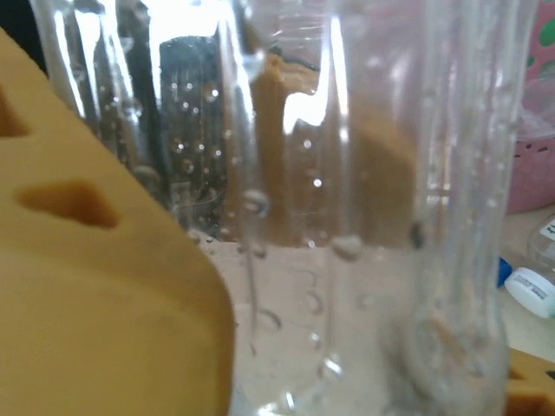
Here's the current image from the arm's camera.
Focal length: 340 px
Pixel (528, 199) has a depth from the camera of 324 millimetres.
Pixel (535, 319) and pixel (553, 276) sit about 42 millimetres from each other.
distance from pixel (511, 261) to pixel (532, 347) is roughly 79 millimetres
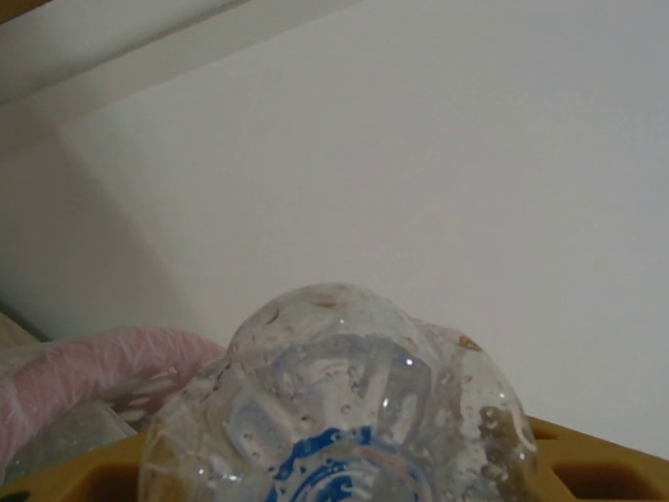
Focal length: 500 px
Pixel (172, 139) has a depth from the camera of 355 millimetres.
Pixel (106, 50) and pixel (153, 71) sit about 29 millimetres from each other.
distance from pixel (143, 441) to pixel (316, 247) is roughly 345 millimetres
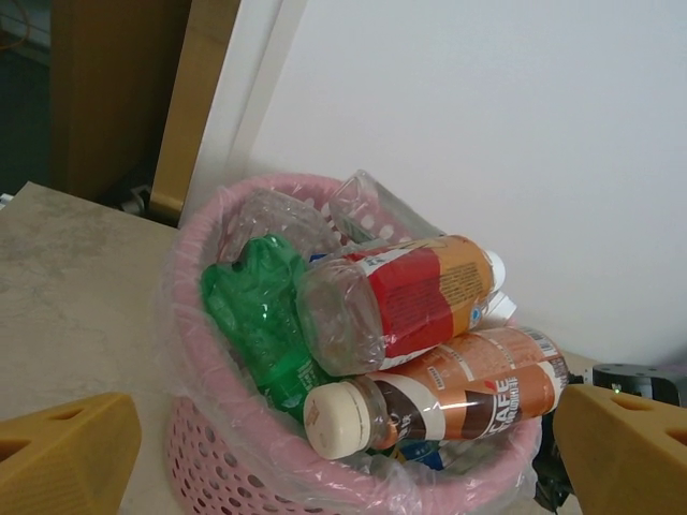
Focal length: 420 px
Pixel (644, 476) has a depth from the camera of 67 millimetres.
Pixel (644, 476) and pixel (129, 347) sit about 478 millimetres from each other.
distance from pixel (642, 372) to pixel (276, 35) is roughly 490 millimetres
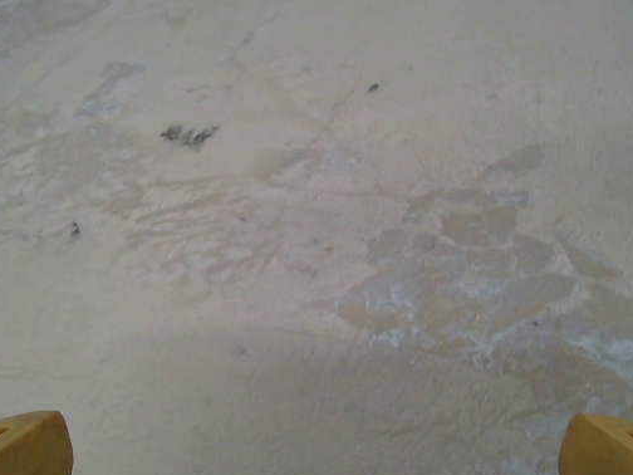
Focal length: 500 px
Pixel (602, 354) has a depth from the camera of 154 millimetres.
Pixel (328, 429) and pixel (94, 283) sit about 117 millimetres from each other.
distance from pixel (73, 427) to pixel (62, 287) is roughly 66 millimetres
